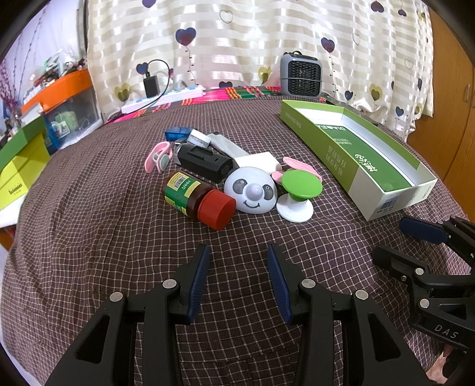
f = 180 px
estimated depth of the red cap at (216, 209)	12.4 cm
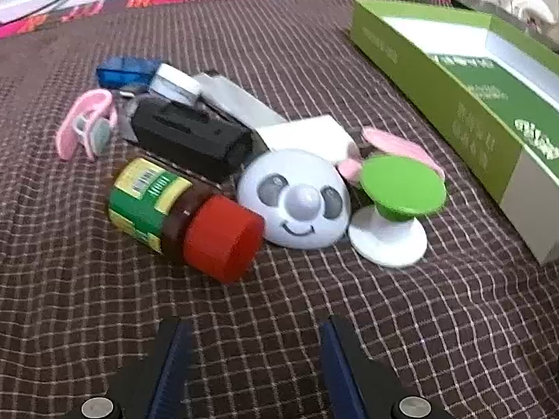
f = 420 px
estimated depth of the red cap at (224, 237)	13.5 cm
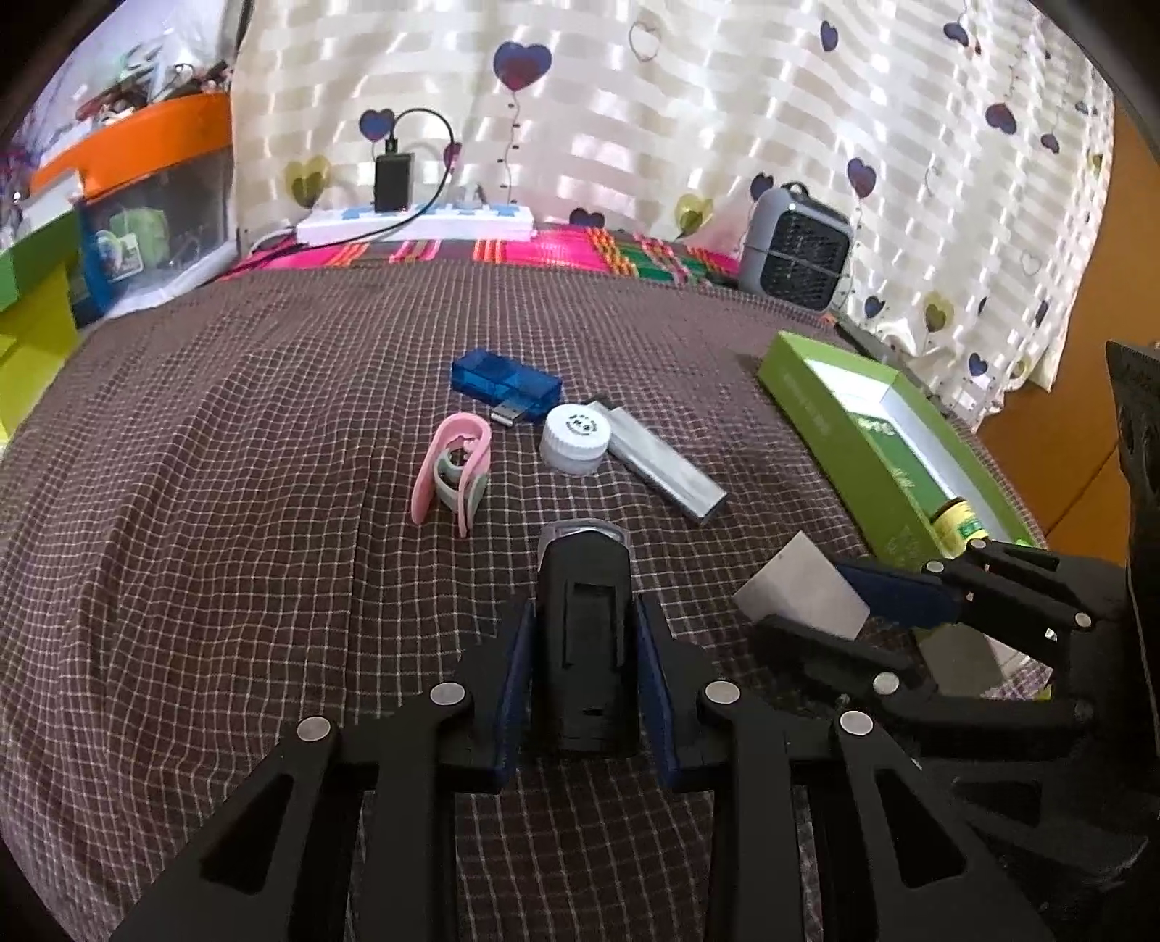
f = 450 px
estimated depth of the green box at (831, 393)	21.1 cm
